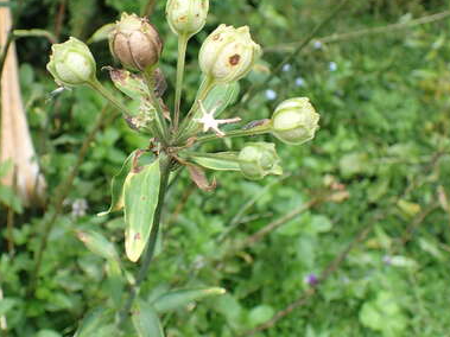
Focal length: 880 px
Find the distance between the cluster of flower buds seen at x=216, y=72 and the camera. Give it in mm. Number only. 444
